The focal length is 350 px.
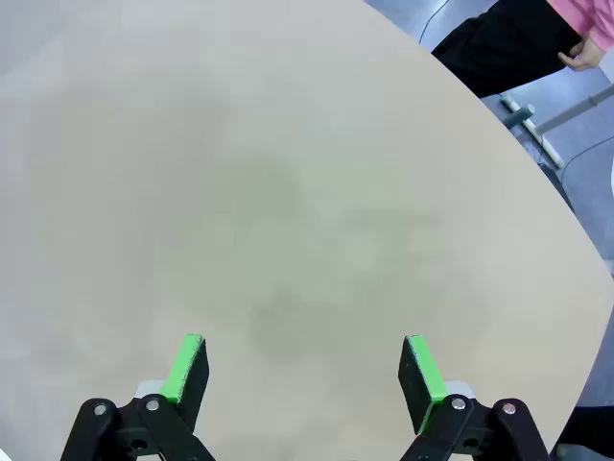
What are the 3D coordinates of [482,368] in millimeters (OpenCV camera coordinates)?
(166, 125, 289)

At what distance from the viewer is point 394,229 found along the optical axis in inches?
11.40

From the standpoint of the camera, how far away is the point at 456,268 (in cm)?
29.8

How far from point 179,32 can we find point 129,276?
22.9cm

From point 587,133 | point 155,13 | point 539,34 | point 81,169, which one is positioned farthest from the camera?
point 587,133

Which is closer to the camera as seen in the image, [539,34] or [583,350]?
[583,350]

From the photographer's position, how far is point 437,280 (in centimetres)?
29.1

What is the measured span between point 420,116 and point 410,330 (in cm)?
20.2

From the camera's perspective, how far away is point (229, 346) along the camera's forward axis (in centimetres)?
24.6

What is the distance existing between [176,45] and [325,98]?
0.495 feet

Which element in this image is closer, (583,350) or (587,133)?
(583,350)

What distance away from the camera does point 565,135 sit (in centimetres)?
160.4

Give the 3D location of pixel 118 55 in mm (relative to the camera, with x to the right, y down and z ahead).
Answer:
(-179, -171, 260)

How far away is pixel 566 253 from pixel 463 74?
22.72 inches

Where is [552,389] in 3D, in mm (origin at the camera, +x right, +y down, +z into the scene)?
(284, 177, 307)

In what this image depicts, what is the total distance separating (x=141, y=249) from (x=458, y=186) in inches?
11.22

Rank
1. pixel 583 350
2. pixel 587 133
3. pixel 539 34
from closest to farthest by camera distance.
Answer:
pixel 583 350, pixel 539 34, pixel 587 133

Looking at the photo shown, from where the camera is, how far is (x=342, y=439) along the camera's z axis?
0.25m

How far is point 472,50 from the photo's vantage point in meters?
0.68

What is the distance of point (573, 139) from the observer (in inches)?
63.84

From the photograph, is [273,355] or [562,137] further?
[562,137]

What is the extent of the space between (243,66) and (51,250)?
0.23m

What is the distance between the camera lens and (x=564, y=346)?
32.0cm
